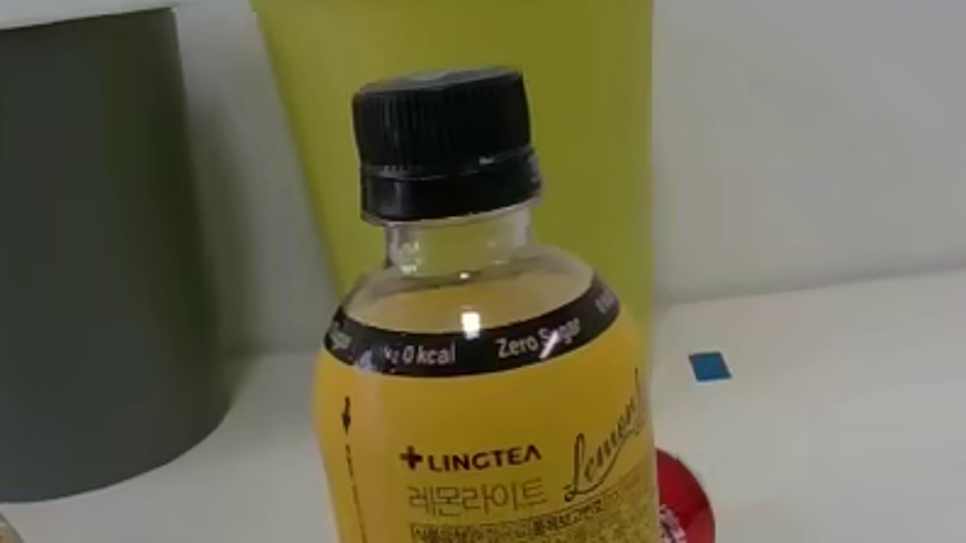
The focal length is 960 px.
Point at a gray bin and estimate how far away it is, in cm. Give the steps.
Pixel: (54, 288)
Edges: (14, 29), (77, 490)
Apparent span = sqrt((77 - 14)**2 + (490 - 29)**2) = 465 px
Real span ~ 22.6 cm
Depth = focal length * real span / apparent span = 960 * 22.6 / 465 = 46.7 cm
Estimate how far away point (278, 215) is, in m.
0.60
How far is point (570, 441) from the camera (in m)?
0.16
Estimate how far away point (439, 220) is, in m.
0.16
